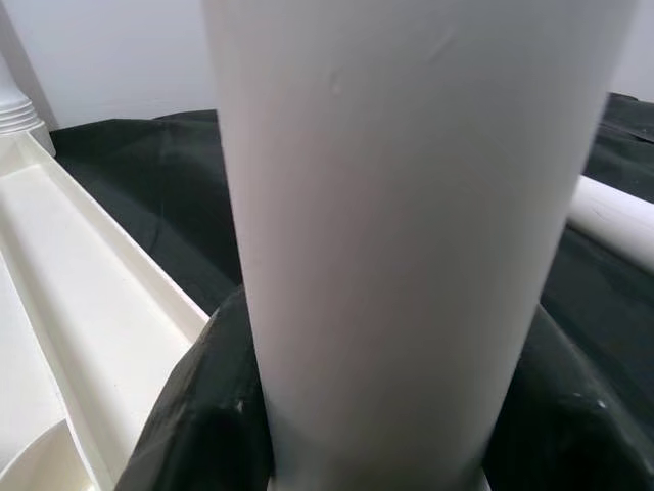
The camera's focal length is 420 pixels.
Which one's further back, point [400, 160] or point [57, 92]?
A: point [57, 92]
B: point [400, 160]
-> A
Does the camera see point [455, 142] at a greater distance than point [216, 324]?
A: No
B: Yes
-> A
Along the viewing direction, how far away is point [250, 417]?
A: 3 centimetres
B: 6 centimetres
-> B
Is the camera more than 3 centimetres away from point [205, 341]?
A: Yes
B: No
-> A
How far away does point [485, 450] sit from the point where this was shot?
A: 14 centimetres
B: 6 centimetres
C: 9 centimetres
D: 21 centimetres
-> B
Can you measure point [485, 450] to point [455, 142]?
A: 5 centimetres
B: 8 centimetres
-> A
